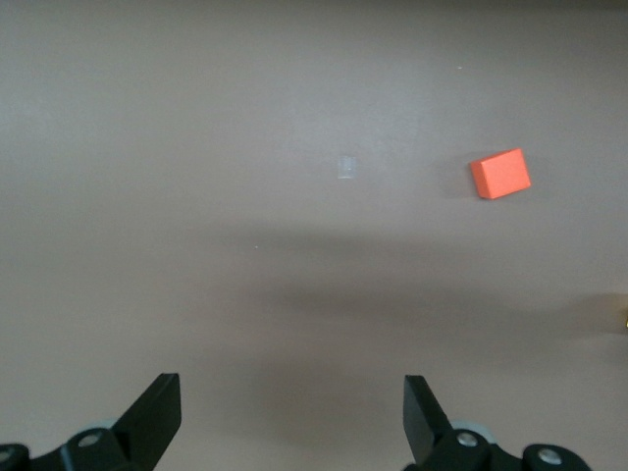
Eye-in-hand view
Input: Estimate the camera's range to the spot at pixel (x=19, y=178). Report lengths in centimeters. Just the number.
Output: 57.7
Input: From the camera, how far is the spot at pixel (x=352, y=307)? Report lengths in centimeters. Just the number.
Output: 55.8
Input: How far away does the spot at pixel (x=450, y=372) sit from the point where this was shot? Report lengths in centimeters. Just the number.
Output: 56.0
